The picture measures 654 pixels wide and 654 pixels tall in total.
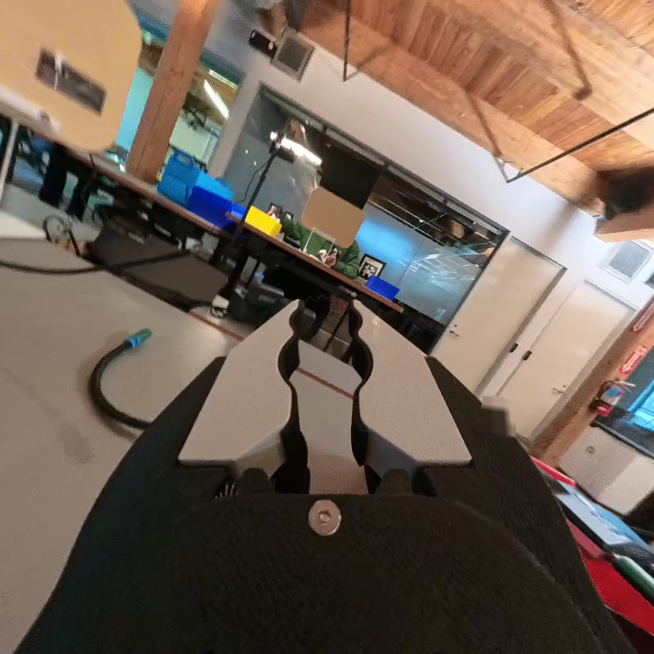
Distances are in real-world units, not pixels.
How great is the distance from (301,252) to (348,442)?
1411 millimetres

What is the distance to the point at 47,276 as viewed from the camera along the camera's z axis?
0.345m

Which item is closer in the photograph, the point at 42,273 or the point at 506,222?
the point at 42,273

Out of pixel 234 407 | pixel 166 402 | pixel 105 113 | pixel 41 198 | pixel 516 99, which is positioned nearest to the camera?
pixel 234 407

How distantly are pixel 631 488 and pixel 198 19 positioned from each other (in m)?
6.117

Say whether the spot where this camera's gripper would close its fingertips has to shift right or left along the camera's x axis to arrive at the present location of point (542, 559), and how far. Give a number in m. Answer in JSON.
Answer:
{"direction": "right", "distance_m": 0.038}

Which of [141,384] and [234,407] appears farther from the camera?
[141,384]

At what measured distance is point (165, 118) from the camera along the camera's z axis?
2.345 metres

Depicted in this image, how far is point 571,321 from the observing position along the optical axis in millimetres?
3928

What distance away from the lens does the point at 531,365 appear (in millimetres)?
4089

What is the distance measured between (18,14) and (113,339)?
0.436 metres

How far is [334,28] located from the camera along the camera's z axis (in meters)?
3.167

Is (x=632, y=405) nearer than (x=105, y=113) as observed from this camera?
No

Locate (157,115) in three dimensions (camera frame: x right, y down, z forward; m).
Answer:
(-1.415, -1.761, 2.286)

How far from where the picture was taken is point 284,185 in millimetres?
3708

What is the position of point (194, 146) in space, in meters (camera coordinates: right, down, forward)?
(-1.781, -2.427, 3.692)

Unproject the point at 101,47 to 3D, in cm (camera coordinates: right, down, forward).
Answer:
(-33.1, -41.0, 40.2)

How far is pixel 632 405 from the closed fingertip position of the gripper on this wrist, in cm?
584.6

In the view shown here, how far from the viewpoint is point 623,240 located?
3.627 meters

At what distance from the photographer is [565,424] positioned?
9.214 feet

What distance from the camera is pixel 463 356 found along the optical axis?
13.492 ft

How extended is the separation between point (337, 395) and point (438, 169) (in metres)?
4.018

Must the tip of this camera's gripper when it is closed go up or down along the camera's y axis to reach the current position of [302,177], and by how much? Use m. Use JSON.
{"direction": "up", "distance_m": 1.995}

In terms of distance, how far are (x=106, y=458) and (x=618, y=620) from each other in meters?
0.342

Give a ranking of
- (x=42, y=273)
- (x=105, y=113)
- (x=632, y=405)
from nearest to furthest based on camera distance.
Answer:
(x=42, y=273) < (x=105, y=113) < (x=632, y=405)

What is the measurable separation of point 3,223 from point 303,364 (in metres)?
0.497

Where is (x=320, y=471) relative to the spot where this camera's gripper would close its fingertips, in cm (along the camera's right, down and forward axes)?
(-0.7, 15.9, 12.2)
